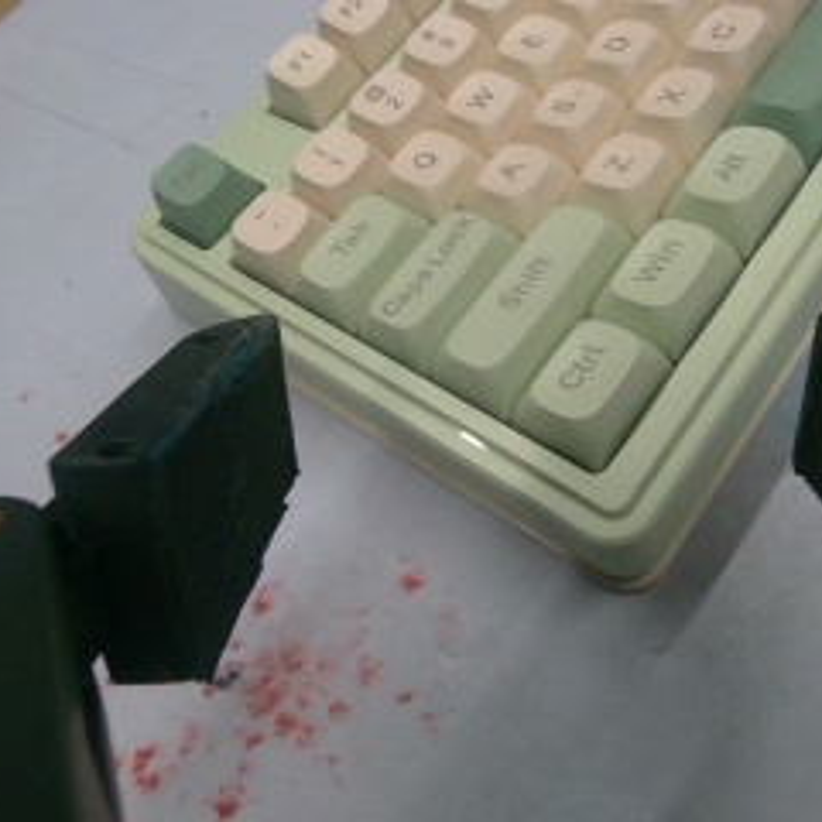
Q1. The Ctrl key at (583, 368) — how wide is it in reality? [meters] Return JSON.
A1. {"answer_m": 0.017}

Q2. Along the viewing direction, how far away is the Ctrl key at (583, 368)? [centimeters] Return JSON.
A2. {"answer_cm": 11.9}

